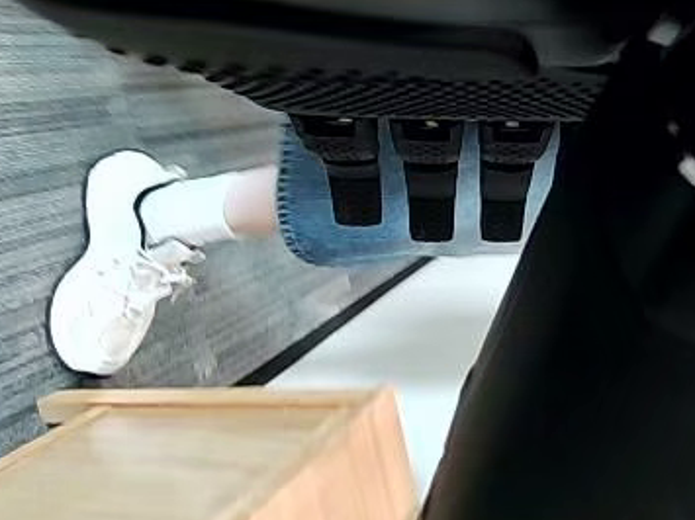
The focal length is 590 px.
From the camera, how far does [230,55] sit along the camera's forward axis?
6.6 cm

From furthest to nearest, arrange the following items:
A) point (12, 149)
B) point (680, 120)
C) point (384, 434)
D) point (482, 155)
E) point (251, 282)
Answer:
point (251, 282) → point (12, 149) → point (384, 434) → point (482, 155) → point (680, 120)

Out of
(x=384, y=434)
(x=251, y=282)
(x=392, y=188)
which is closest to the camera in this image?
(x=392, y=188)

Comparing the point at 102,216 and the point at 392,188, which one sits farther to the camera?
the point at 102,216

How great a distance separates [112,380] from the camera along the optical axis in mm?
798

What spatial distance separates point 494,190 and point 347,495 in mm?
347

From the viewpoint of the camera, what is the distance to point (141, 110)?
0.85m

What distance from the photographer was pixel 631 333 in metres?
0.06

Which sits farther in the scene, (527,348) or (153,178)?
(153,178)

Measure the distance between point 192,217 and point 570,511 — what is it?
0.74 m

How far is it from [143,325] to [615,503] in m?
0.79

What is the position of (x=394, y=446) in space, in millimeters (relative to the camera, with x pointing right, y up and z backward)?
(39, -150, -491)

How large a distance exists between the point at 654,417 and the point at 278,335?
3.256ft

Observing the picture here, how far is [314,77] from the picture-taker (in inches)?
2.97

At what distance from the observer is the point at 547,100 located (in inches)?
2.94

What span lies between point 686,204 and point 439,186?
11.5 centimetres

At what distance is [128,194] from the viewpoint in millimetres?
802

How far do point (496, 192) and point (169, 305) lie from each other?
762mm

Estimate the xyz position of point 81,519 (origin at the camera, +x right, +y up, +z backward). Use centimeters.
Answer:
(-17.6, -17.7, -47.3)

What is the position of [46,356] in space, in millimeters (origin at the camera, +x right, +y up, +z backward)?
(-318, -104, -754)

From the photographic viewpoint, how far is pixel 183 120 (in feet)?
2.95

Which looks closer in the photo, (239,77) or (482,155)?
(239,77)

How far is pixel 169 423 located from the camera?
1.904 feet
